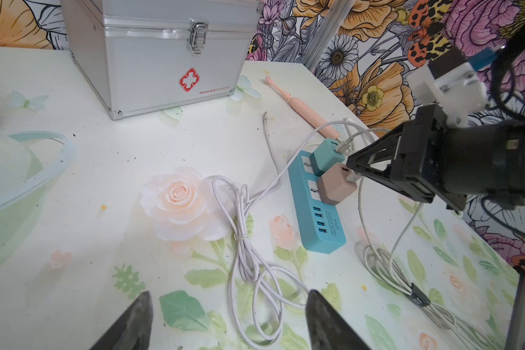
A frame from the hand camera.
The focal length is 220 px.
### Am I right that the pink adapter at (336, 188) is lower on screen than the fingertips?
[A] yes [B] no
[B]

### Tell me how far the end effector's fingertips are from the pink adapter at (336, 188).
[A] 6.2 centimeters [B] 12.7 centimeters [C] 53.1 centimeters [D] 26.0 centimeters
[D]

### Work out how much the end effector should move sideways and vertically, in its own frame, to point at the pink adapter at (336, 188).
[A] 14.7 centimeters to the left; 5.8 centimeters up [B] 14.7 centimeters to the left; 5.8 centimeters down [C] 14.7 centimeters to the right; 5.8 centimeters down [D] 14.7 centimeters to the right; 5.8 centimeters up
[C]

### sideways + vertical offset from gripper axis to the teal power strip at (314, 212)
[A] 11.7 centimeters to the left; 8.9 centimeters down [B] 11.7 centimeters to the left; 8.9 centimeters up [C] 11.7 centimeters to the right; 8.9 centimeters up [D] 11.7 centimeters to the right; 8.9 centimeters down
[D]

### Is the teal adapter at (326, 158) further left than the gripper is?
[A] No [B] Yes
[A]

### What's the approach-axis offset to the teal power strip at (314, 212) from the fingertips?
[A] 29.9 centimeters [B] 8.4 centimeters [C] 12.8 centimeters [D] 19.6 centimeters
[D]

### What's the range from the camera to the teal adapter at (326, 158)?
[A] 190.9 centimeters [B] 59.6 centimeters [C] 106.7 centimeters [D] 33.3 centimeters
[D]

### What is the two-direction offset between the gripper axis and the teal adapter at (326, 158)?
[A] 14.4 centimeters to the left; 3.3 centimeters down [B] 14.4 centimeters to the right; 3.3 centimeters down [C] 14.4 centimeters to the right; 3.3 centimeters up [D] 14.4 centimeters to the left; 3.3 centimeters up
[B]

